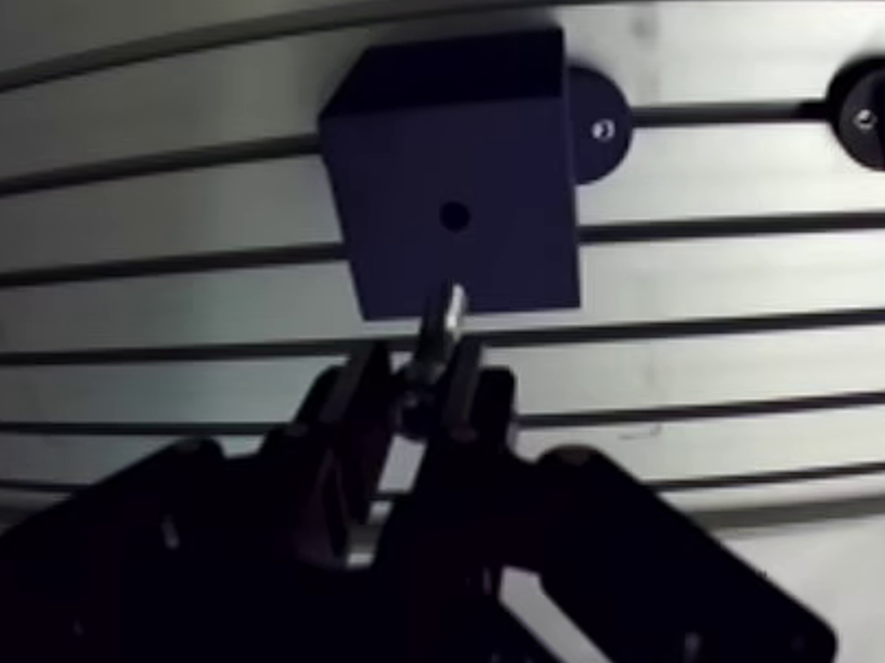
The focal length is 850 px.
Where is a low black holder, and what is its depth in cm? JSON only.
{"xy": [468, 126], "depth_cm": 24.1}
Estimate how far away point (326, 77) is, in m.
0.303
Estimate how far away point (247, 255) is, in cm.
35.4
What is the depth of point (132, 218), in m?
0.336
